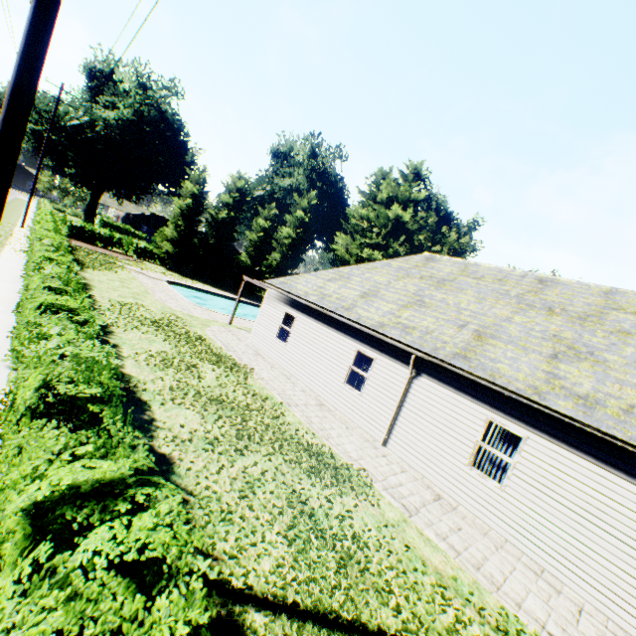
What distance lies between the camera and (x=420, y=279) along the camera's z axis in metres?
14.3

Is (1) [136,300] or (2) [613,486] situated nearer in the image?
(2) [613,486]

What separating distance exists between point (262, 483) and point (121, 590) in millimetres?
4482

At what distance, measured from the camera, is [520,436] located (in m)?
8.41

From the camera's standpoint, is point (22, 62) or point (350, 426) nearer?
point (22, 62)

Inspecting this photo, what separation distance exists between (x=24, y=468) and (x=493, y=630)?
22.8ft

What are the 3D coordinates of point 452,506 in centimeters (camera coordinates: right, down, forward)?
(359, 502, 848)

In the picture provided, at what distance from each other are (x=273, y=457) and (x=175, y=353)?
6344 millimetres

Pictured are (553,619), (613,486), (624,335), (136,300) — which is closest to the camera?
(553,619)

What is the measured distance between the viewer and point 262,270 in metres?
44.3

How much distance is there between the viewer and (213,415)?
27.7 feet

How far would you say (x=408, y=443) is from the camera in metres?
10.1

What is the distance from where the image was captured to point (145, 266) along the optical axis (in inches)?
1249

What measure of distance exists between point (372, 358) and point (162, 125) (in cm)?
5231

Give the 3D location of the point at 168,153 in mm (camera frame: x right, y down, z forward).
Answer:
(-21737, -23904, 46219)

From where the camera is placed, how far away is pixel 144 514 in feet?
9.25

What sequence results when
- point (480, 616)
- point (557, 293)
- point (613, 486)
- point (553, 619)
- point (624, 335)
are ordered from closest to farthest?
point (480, 616) < point (553, 619) < point (613, 486) < point (624, 335) < point (557, 293)

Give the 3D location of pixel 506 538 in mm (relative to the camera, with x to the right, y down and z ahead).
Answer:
(4657, 5443, 7863)

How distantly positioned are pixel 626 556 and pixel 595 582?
87cm

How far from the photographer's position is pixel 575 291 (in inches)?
452

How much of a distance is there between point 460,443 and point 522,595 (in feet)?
11.1

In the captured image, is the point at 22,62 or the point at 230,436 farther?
the point at 230,436

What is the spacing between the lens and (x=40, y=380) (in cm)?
440
